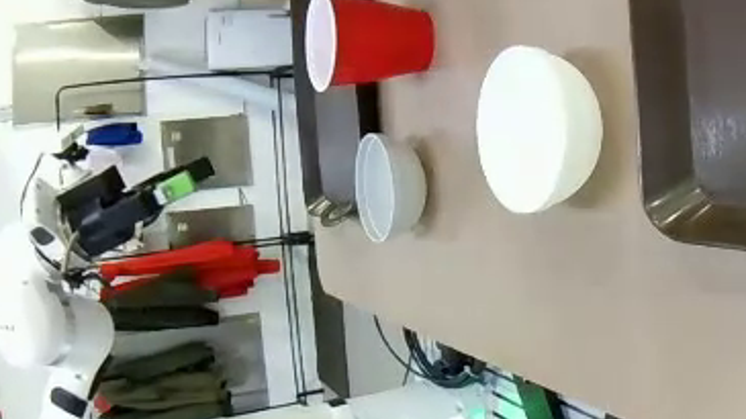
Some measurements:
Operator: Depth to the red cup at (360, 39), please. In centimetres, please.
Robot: 64.2 centimetres
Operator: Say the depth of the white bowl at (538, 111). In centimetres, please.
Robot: 46.3 centimetres
